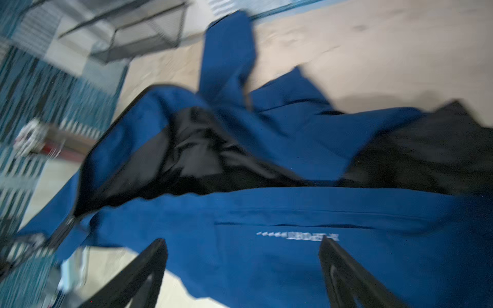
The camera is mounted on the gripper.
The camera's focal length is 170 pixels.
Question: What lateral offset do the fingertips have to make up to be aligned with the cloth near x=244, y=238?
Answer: Probably 0.2 centimeters to the right.

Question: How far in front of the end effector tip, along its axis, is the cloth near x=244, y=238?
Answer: Roughly 10.1 centimeters ahead of the tips.

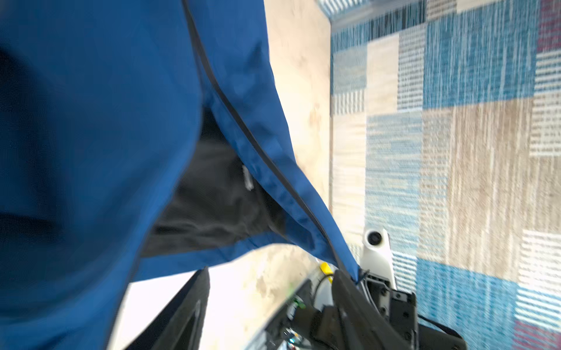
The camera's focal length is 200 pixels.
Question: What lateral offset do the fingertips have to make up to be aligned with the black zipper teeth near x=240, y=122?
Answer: Probably 3.2 centimeters to the left.

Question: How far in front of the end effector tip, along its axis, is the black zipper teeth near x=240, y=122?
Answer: Roughly 17.2 centimeters ahead of the tips.

